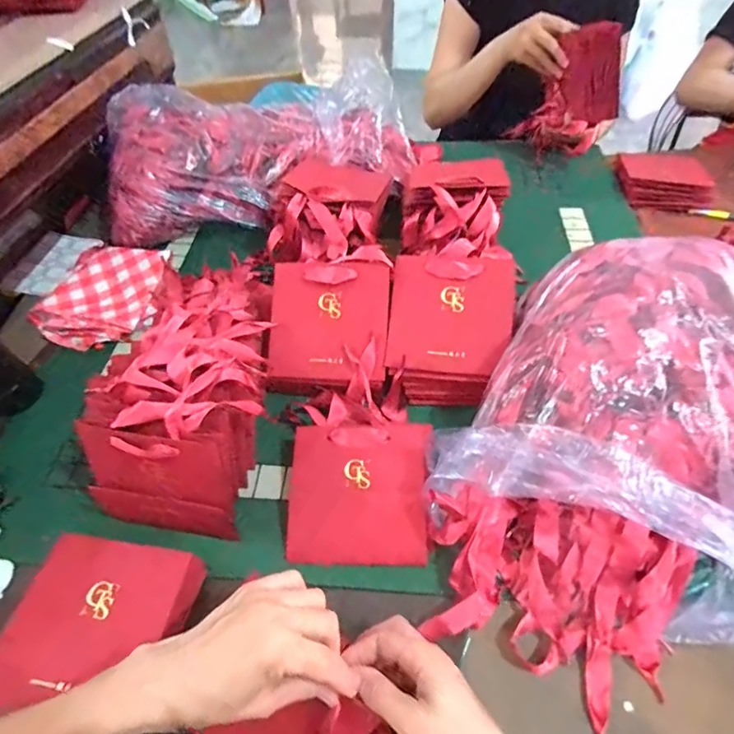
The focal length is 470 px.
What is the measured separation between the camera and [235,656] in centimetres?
28.7

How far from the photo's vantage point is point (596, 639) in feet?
1.336

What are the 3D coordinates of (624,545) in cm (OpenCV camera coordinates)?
(22.3, 15.4, 40.7)

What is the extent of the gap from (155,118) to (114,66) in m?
0.108

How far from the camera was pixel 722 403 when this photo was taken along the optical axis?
39.5 cm

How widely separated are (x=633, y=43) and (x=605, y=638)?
2.412 metres

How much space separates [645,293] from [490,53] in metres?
0.658

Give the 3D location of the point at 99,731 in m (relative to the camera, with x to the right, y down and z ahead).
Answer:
(-0.157, 0.214, 0.276)

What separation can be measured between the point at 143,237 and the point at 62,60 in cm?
24.4

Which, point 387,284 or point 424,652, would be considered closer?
point 424,652

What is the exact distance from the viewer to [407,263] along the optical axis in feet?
1.833

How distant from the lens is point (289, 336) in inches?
22.01

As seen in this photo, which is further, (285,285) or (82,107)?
(82,107)

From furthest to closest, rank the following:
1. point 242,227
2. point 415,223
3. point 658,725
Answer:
point 242,227
point 415,223
point 658,725

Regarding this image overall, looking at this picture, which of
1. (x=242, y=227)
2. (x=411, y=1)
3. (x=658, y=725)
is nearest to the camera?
(x=658, y=725)

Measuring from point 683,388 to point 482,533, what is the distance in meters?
0.217

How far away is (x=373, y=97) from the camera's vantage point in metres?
0.754

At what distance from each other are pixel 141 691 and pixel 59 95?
727mm

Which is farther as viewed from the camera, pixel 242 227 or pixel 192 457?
pixel 242 227

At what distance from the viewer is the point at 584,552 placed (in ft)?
1.365

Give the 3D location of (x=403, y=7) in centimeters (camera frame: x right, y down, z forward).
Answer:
(15.7, -154.2, 202.0)

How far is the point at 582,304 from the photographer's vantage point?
0.463 meters

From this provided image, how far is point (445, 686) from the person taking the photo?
325 mm
